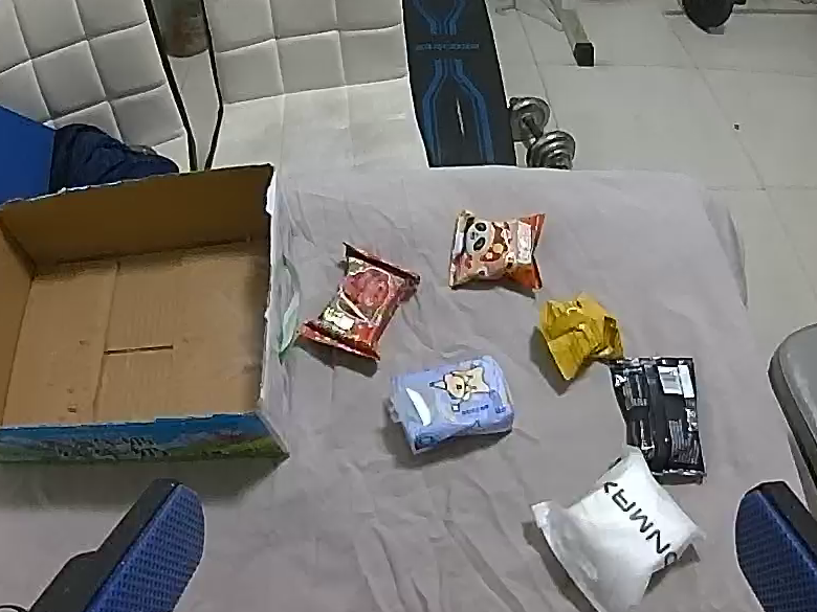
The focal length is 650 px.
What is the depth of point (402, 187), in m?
0.709
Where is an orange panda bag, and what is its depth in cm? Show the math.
Location: (497, 250)
Endpoints: (451, 250), (536, 254)
Apparent size = √((536 − 451)² + (254 − 250)²) = 85 px
Actual size ≈ 8.6 cm
Distance from the camera = focal length × actual size ÷ apparent size = 650 × 8.6 ÷ 85 = 65.8 cm
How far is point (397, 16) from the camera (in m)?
1.172
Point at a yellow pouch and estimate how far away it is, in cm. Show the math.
Location: (578, 332)
Endpoints: (545, 347), (613, 316)
Apparent size = √((613 − 545)² + (347 − 316)²) = 75 px
Actual size ≈ 6.9 cm
Distance from the camera = focal length × actual size ÷ apparent size = 650 × 6.9 ÷ 75 = 59.8 cm
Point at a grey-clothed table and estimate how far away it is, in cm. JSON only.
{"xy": [369, 585], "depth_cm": 48.5}
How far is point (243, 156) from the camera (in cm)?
115.5
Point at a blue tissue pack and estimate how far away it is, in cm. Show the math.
Location: (455, 397)
Endpoints: (395, 418), (508, 391)
Apparent size = √((508 − 395)² + (418 − 391)²) = 116 px
Actual size ≈ 10.1 cm
Distance from the camera = focal length × actual size ÷ apparent size = 650 × 10.1 ÷ 116 = 56.6 cm
